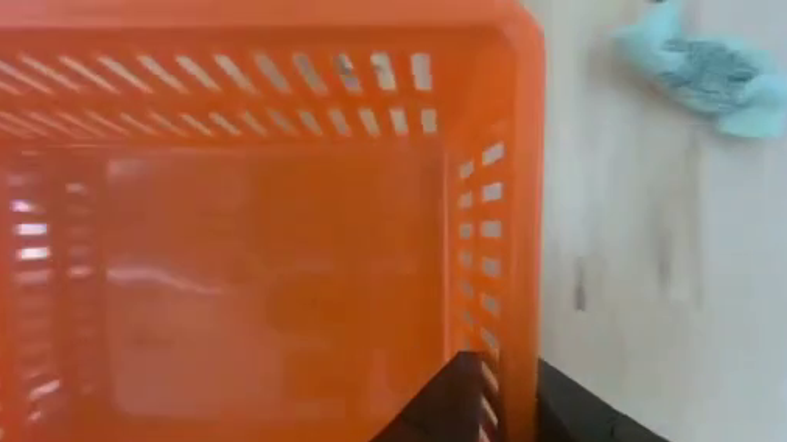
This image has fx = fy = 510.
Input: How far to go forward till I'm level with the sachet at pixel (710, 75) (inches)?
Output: Around 2.1 in to go.
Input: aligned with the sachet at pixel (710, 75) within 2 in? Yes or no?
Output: No.
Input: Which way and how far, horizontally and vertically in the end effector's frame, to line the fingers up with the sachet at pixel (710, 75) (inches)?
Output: It's 2.5 in to the right and 2.4 in up in the gripper's frame.
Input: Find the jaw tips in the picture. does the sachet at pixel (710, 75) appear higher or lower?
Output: The sachet at pixel (710, 75) is higher in the picture.
